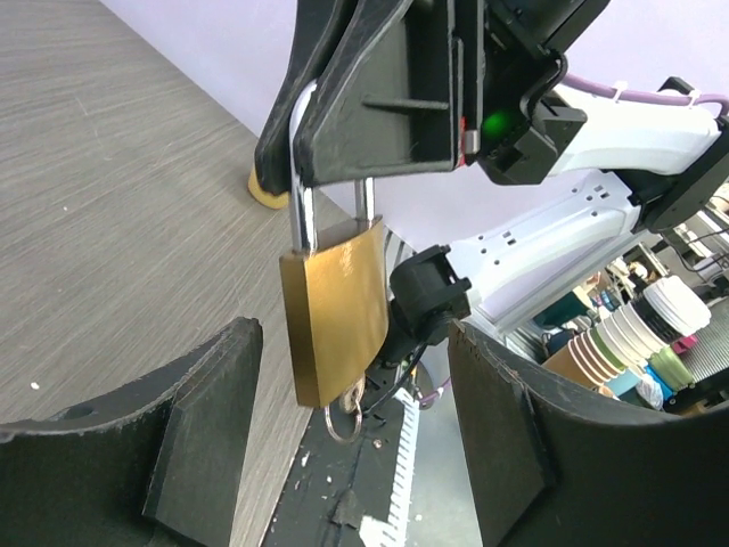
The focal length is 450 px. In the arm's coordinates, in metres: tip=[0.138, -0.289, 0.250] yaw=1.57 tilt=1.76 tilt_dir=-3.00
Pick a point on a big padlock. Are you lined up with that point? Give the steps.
Big padlock: at (333, 270)
Going straight down, the gripper lands at: (355, 330)
Gap right in the image ≈ -0.020 m
Gap up in the image ≈ -0.001 m
Image right, in the arm's axes = (cos(yaw), sin(yaw)) = (cos(1.57), sin(1.57)) = (0.001, 1.000)
Image up, in the arm's axes = (-sin(yaw), cos(yaw)) = (-1.000, 0.001)
Move = gap right × image right + gap up × image up = -0.020 × (0.001, 1.000) + (-0.001) × (-1.000, 0.001) = (0.001, -0.020) m
New position = tip + move = (0.138, -0.289) + (0.001, -0.020) = (0.139, -0.309) m
Distance to move = √(0.001² + (-0.020)²) = 0.02002 m
Lined up (within 0.02 m)? 0.02002 ≥ 0.02, so no
